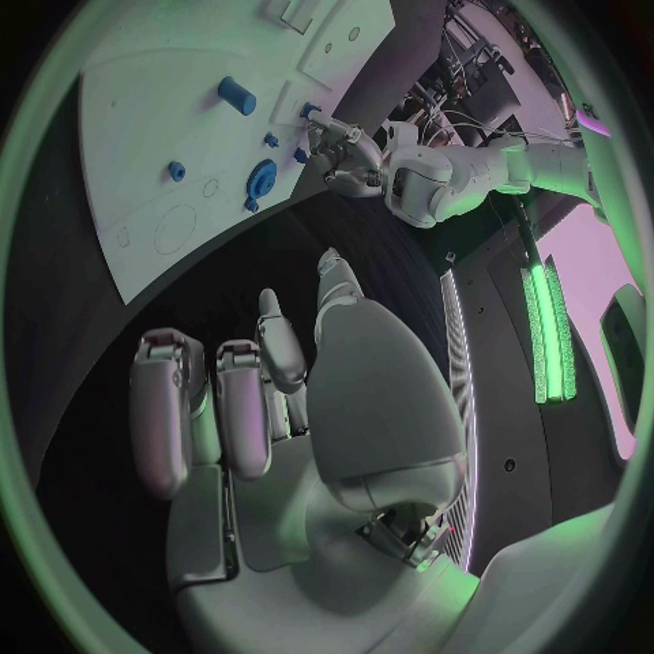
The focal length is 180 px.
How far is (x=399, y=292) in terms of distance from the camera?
1296 millimetres

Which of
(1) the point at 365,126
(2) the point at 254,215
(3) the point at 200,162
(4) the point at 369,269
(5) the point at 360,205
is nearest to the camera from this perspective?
(3) the point at 200,162

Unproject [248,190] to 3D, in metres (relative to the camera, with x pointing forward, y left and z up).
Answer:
(0.248, 0.118, 0.175)

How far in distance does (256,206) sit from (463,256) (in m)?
2.925

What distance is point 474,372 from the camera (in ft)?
3.964

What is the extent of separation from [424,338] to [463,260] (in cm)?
168.7

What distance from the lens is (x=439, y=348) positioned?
147.7cm

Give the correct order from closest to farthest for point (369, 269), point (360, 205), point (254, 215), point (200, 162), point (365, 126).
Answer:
point (200, 162), point (254, 215), point (365, 126), point (369, 269), point (360, 205)

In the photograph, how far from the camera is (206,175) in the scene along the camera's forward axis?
162mm

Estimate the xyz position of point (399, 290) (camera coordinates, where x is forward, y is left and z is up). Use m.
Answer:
(1.307, -0.589, 0.219)

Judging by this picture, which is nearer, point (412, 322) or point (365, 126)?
point (365, 126)

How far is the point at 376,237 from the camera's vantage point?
4.628 feet

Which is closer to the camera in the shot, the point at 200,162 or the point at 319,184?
the point at 200,162

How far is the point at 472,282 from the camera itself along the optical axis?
176.0 centimetres

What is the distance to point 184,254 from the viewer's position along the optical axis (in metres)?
0.214

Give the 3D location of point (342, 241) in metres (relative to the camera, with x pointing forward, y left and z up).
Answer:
(1.035, -0.121, 0.404)

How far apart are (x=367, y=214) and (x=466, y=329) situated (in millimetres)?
1347

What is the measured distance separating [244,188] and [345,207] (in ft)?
3.854

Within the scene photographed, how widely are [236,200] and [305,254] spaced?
51.7cm

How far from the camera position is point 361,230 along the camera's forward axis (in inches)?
50.12

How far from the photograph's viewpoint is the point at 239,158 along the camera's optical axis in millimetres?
189

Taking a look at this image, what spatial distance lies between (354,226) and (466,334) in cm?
138.5
